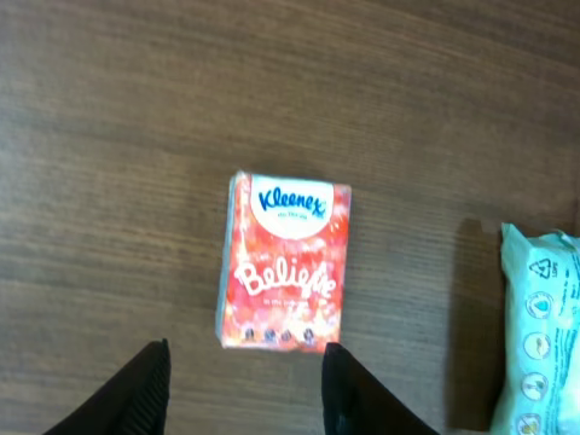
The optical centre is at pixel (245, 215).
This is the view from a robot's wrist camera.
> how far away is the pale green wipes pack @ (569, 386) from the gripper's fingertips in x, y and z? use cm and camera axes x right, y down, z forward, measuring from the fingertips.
[15.5, 4.6, 9.1]
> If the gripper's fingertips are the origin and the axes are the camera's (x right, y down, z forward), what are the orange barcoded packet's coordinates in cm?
[1.4, 0.2, 6.4]
